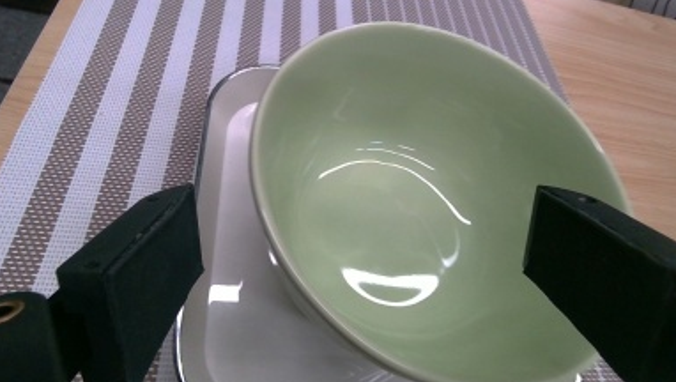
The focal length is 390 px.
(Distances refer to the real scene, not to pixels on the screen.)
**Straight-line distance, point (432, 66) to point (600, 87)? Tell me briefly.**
Roughly 20.3cm.

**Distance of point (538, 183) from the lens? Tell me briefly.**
That's 15.1cm.

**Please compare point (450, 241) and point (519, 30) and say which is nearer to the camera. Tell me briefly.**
Should be point (450, 241).

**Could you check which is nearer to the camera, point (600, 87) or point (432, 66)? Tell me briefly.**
Point (432, 66) is nearer.

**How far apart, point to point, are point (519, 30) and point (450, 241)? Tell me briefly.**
The distance is about 20.1cm.

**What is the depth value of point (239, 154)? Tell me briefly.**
Roughly 17.2cm from the viewpoint.

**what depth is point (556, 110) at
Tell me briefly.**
It's about 14.3cm away.

